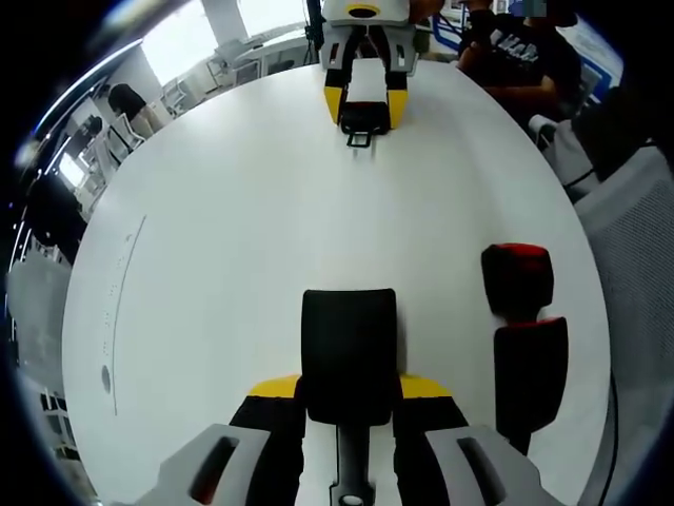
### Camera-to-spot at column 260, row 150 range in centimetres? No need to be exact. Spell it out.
twenty-three centimetres

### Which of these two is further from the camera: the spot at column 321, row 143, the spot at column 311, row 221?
the spot at column 321, row 143

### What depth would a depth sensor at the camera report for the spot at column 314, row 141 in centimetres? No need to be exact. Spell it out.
twenty-two centimetres

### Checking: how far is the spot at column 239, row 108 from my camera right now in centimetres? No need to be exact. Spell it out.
thirty-one centimetres

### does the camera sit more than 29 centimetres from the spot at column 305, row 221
nope

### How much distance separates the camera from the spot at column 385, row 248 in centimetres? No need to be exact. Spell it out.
sixteen centimetres

